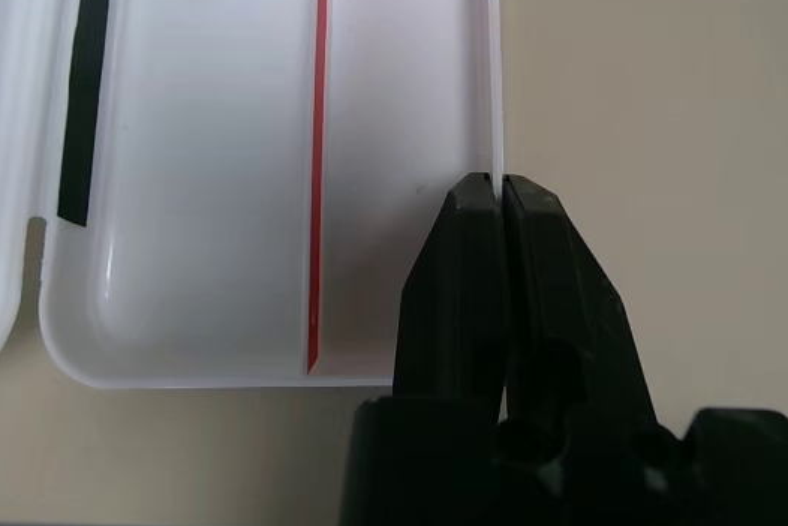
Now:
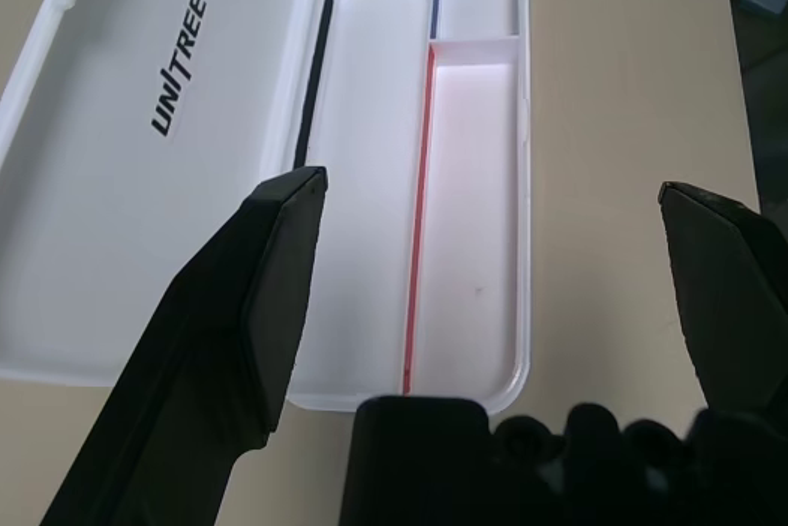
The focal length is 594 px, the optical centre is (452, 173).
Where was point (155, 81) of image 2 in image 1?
out of view
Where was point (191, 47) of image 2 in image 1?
out of view
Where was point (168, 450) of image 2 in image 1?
on the gripper
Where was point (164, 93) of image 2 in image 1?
out of view
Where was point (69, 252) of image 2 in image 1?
out of view
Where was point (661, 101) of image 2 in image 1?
out of view
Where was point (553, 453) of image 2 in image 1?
on the gripper
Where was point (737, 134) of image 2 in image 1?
out of view
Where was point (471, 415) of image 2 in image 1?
on the gripper
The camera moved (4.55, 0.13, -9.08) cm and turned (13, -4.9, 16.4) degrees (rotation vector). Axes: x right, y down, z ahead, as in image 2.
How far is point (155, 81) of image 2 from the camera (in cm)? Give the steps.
Same point in image 1: out of view, so can't triangulate
Estimated depth ≈ 18.3 cm
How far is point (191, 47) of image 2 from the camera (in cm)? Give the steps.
Same point in image 1: out of view, so can't triangulate
Estimated depth ≈ 19.8 cm
